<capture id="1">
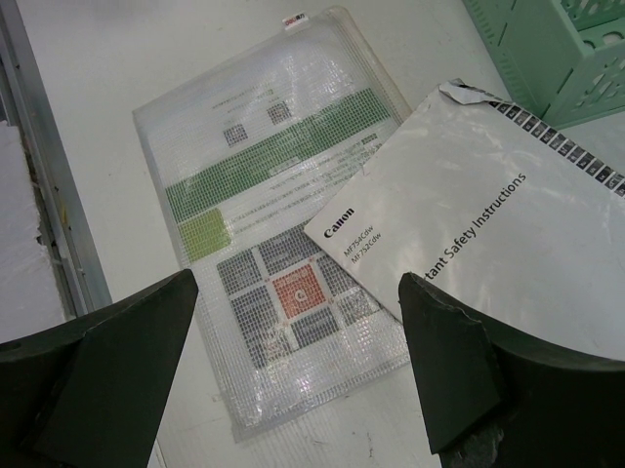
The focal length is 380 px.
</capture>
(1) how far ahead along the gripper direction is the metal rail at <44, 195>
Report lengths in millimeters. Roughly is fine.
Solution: About 192 millimetres
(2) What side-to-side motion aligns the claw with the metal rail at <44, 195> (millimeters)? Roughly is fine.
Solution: 265 millimetres left
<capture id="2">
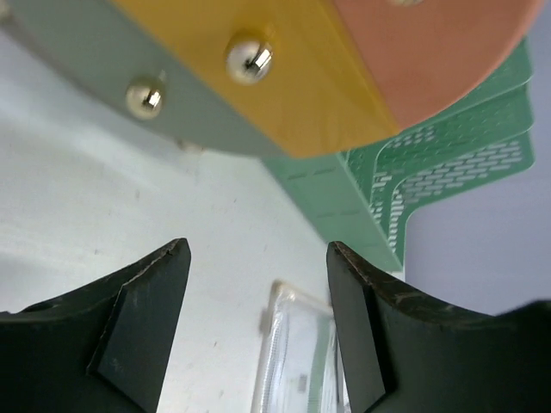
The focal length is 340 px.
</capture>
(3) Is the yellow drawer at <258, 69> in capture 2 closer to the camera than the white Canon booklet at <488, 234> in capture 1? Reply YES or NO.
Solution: YES
